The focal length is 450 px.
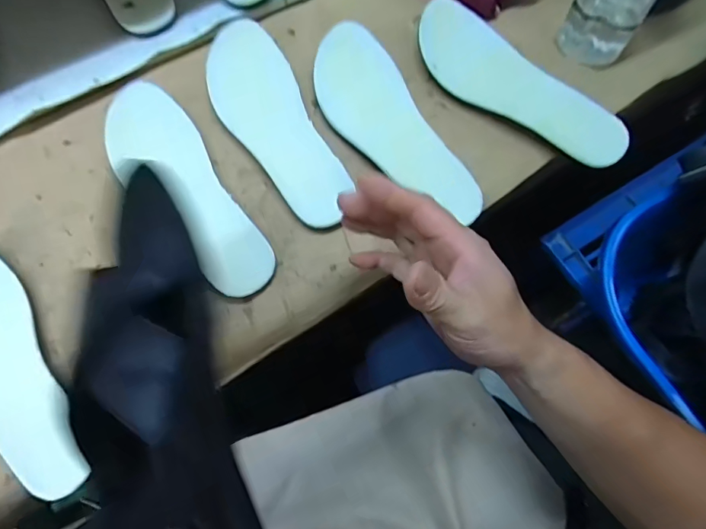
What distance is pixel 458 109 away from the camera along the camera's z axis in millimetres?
461

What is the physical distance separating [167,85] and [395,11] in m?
0.263

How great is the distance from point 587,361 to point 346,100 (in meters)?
0.314

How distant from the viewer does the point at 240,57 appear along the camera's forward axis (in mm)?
446

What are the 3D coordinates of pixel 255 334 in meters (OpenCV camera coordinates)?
(-0.086, 0.062, 0.397)

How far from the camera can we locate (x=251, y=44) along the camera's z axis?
0.448 meters

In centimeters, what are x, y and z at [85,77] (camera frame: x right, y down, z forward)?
(-27.6, -19.4, 45.5)

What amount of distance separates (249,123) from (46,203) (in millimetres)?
217

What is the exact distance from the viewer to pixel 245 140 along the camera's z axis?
43.9 centimetres

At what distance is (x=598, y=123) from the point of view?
0.422 m

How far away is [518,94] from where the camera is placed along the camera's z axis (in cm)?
43.9

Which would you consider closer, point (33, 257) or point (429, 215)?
point (429, 215)

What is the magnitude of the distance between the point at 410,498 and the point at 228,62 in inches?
18.77

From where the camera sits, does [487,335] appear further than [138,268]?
Yes

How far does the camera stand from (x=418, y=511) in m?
0.450

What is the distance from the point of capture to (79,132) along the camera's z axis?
464mm

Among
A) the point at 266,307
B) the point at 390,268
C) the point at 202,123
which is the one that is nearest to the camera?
the point at 390,268

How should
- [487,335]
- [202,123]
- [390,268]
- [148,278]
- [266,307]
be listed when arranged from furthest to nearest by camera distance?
[202,123], [266,307], [390,268], [487,335], [148,278]

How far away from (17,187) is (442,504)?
20.76 inches

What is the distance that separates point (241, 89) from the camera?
1.456 ft

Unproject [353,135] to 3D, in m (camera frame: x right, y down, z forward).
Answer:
(0.000, -0.127, 0.439)

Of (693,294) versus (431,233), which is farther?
(693,294)

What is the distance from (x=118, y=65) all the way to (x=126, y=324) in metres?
0.357
